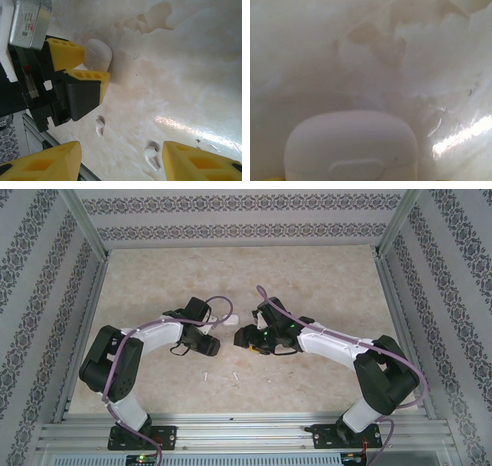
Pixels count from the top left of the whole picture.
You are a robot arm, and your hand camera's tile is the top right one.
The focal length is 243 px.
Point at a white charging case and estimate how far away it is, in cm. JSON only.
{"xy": [351, 168], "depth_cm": 7.5}
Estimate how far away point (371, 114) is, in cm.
8.1
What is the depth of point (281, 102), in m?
0.089
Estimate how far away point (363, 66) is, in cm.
9.1
